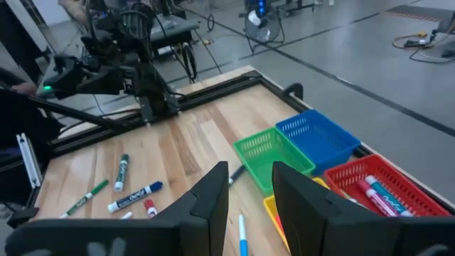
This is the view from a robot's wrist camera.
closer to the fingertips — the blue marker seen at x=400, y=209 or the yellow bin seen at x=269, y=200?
yellow bin
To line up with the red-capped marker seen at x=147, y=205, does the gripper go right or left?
left
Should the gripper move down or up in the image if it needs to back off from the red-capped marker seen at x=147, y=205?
up
